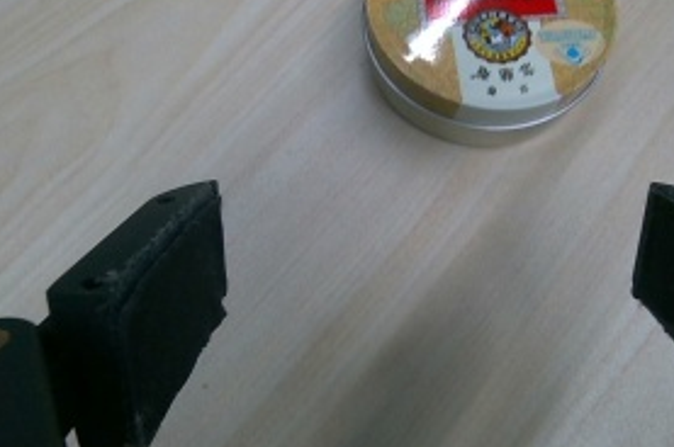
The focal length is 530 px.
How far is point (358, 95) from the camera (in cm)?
16.1
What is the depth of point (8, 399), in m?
0.053
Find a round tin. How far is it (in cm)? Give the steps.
Pixel: (490, 6)
Edge pixels: (366, 26), (614, 26)
Apparent size = 614 − 366 = 248 px
Real size ≈ 6.8 cm
Distance = focal length × real size / apparent size = 530 × 6.8 / 248 = 14.5 cm
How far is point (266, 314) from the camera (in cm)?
13.8
